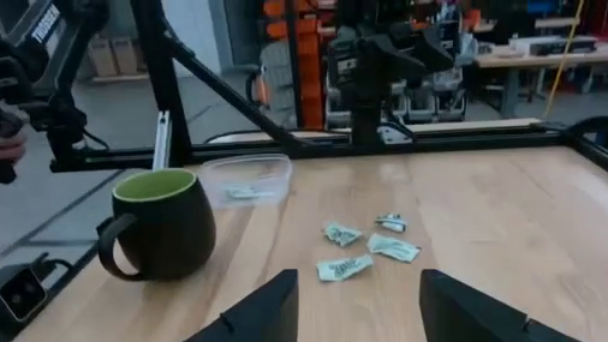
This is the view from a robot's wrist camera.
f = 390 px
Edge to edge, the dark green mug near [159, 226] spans 4.3 inches.
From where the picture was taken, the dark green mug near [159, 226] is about 15.1 inches away.
